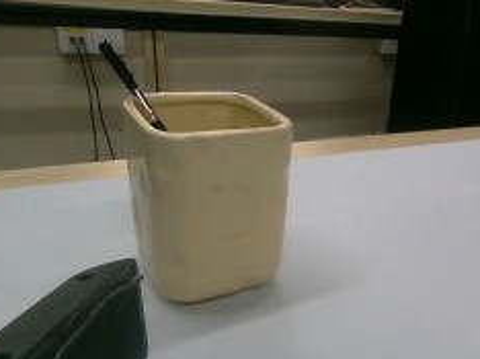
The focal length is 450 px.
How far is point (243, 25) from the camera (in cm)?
111.7
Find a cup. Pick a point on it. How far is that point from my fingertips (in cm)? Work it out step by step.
Where the fingertips would meet: pixel (346, 275), depth ≈ 11.4 cm
Cup: pixel (210, 167), depth ≈ 22.7 cm
Forward = object depth - fingertip depth = 22.7 - 11.4 = 11.3 cm
Right of the fingertips ≈ -6.0 cm
Down from the fingertips ≈ -4.8 cm
Total distance = sqrt(forward^2 + right^2 + down^2) = sqrt(11.3^2 + (-6.0)^2 + (-4.8)^2) = 13.7 cm
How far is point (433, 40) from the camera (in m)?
1.388
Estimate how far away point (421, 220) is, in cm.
40.4
